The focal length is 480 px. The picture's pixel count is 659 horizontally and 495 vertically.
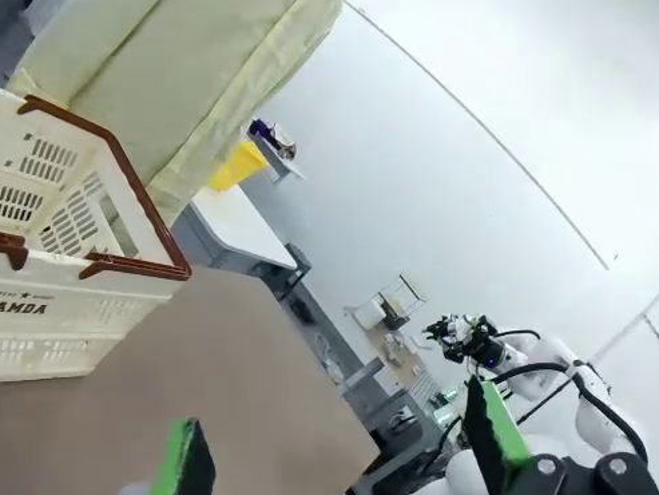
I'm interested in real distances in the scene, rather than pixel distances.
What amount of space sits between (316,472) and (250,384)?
8.45 inches

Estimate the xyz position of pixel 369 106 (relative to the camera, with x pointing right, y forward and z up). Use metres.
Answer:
(0.385, 4.500, 1.348)

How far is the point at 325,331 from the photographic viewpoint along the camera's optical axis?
446.6cm

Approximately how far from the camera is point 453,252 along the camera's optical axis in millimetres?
4209

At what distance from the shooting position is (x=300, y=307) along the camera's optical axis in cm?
442.6

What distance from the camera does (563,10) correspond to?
378.2 cm

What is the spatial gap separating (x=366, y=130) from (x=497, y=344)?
358.8cm

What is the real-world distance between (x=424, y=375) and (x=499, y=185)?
1884mm

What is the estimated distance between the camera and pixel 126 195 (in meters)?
0.566

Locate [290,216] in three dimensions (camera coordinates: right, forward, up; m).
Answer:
(-0.379, 4.749, 0.310)

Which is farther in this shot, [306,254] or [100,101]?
[306,254]

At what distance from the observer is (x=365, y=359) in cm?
444.2

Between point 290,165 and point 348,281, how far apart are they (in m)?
1.210

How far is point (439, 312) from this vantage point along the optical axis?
4.223 m

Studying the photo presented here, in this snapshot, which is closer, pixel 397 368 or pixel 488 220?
pixel 397 368

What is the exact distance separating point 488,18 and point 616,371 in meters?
3.389

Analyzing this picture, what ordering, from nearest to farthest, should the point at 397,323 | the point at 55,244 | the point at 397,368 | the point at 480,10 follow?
the point at 55,244 < the point at 397,368 < the point at 397,323 < the point at 480,10

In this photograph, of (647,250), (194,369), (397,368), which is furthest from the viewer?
(647,250)

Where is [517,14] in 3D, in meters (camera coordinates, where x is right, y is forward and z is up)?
(1.762, 3.959, 2.197)

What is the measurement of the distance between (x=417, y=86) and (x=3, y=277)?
174.76 inches

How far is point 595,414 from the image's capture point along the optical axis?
94.6 centimetres

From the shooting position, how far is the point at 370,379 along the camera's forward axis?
374.4 cm

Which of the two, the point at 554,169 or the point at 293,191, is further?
the point at 293,191
